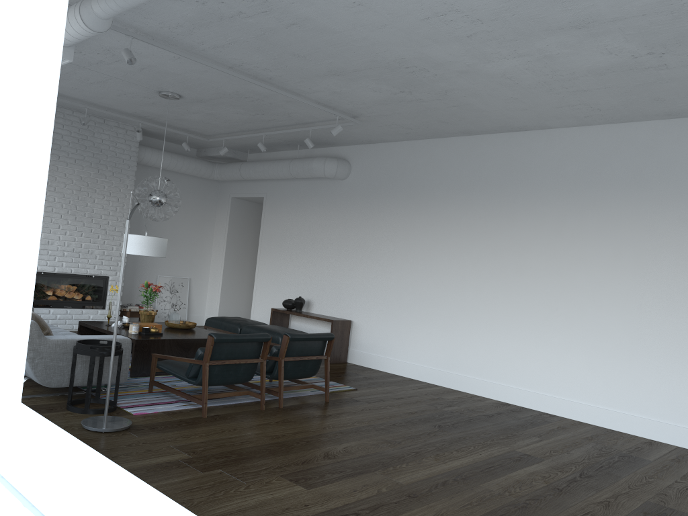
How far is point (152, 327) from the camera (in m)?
6.660
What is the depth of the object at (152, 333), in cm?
655.9
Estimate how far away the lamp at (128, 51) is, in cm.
512.7
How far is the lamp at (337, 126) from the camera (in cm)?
703.6
